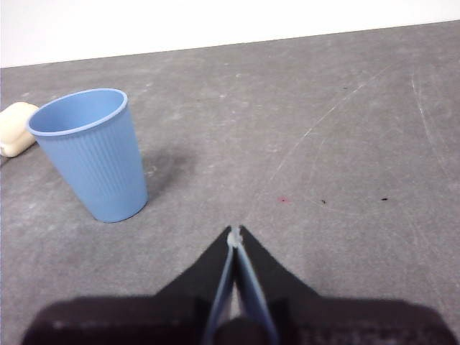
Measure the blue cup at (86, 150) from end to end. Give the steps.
Physical size ≈ 12.2 cm
Edge pixels: (73, 93), (102, 221)
Apparent size = √((102 - 73)² + (221 - 93)²) = 131 px
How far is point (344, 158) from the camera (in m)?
0.342
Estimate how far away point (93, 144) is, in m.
0.254
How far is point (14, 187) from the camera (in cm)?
38.3
